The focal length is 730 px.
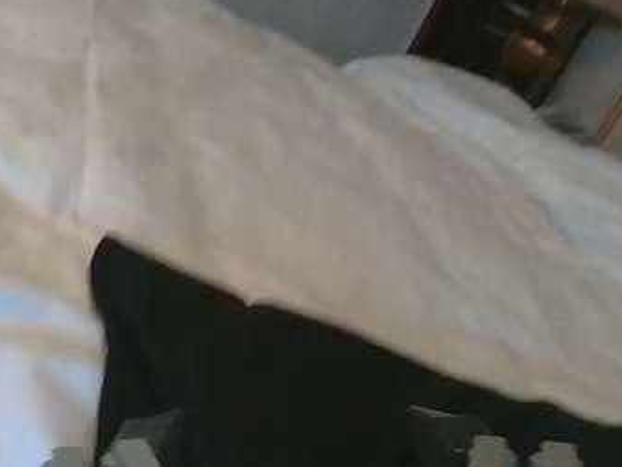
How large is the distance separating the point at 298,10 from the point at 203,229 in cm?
328.9

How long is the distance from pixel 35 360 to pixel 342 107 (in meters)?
0.89

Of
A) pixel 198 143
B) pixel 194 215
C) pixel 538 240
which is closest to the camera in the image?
pixel 194 215

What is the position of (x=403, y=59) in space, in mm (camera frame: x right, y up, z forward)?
(222, 421, 1812)

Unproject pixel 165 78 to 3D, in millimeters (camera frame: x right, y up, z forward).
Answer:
(-166, 176, 828)

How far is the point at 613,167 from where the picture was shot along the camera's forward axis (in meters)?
1.36

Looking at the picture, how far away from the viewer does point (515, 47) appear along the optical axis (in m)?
2.69

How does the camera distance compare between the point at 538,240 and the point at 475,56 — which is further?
the point at 475,56

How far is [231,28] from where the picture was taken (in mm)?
1332

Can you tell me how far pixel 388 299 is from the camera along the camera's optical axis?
0.62 m

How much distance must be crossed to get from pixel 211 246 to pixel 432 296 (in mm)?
242

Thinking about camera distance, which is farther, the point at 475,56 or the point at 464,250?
the point at 475,56

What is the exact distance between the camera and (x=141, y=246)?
470 millimetres

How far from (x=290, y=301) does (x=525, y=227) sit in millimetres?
634

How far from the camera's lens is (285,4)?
3614 millimetres

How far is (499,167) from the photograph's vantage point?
4.289ft

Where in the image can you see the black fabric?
[224, 347]

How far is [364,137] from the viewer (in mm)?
1034
